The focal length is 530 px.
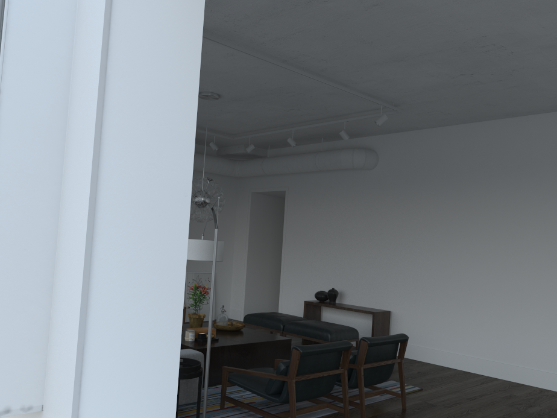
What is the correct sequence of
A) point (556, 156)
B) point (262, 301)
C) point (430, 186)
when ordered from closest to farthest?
point (556, 156)
point (430, 186)
point (262, 301)

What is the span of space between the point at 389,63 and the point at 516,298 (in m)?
3.35

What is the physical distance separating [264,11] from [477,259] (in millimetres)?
4364

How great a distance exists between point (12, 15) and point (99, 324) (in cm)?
174

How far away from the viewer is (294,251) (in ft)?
30.2

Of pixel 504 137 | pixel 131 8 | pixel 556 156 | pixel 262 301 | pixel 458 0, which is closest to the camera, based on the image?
pixel 131 8

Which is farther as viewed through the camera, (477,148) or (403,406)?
(477,148)

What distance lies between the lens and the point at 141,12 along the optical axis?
1756 millimetres

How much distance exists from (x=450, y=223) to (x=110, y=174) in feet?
20.2

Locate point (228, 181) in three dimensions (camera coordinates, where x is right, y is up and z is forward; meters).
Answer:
(-0.96, 0.53, 10.35)

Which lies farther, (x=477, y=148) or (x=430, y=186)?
(x=430, y=186)

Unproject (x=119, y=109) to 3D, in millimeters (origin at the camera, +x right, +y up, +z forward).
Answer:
(-503, 314, 1697)

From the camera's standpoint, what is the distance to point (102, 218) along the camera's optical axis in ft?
5.43

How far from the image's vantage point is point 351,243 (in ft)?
27.3

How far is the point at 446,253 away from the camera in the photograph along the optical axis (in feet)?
23.4

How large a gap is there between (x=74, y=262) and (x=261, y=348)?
3.56 meters

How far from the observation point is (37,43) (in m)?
2.66

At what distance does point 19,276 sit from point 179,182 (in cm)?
124

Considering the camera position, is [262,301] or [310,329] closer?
[310,329]

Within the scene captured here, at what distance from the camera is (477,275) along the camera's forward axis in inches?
268

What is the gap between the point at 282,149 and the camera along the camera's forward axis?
968 cm

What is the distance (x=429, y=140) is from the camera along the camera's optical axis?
24.6 ft

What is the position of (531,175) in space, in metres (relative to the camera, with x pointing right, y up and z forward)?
(3.06, 0.41, 6.41)
